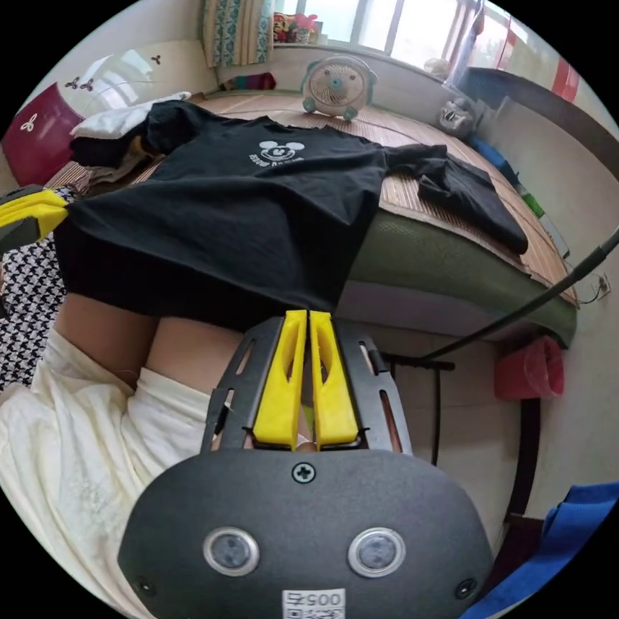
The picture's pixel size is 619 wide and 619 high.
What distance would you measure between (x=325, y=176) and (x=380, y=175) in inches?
5.63

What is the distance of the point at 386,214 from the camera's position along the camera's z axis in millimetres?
422

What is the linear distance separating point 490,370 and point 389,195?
1.26m

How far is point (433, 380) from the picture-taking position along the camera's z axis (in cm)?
87.3

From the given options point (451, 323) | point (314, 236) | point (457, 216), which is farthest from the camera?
point (451, 323)

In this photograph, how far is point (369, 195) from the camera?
0.38 metres

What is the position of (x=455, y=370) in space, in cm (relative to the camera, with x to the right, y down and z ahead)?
(81.1, 32.9, 91.3)

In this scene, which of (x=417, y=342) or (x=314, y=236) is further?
(x=417, y=342)

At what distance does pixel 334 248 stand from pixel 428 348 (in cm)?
87.1

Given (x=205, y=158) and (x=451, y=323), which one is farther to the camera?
(x=451, y=323)

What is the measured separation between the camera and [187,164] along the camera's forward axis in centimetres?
44.3

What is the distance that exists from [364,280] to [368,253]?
8.4cm

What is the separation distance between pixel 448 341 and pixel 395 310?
1.501 feet

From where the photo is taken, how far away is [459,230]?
0.42 m

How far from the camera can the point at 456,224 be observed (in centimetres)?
42.5

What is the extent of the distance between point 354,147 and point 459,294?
1.918ft

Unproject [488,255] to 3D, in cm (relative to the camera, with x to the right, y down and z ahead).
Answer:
(49.2, -15.7, 41.4)

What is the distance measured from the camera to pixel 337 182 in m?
0.42

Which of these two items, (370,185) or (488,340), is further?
(488,340)

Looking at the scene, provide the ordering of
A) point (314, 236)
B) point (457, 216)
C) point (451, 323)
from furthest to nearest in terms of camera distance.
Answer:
point (451, 323)
point (457, 216)
point (314, 236)

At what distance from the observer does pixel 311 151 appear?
510 millimetres

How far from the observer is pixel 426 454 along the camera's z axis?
0.70 m

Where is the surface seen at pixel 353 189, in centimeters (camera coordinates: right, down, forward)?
(9.5, -26.6, 39.9)
